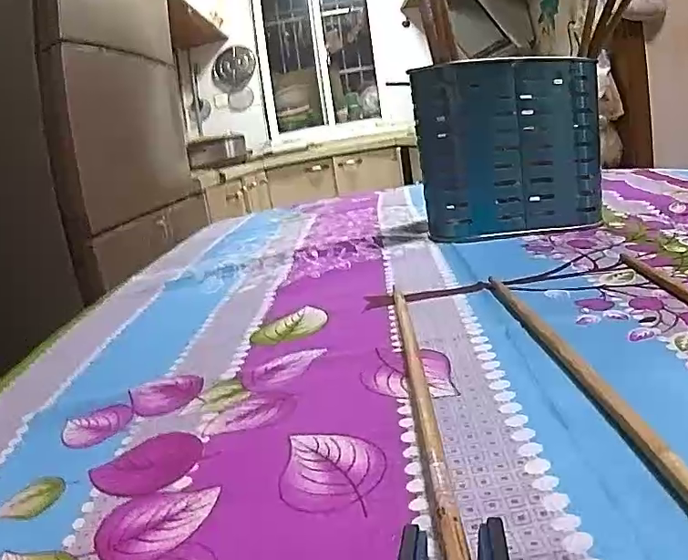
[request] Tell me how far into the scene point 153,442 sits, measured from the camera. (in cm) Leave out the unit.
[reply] 21.0
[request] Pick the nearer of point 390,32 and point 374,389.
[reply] point 374,389
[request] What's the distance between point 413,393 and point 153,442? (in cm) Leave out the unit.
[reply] 10.6
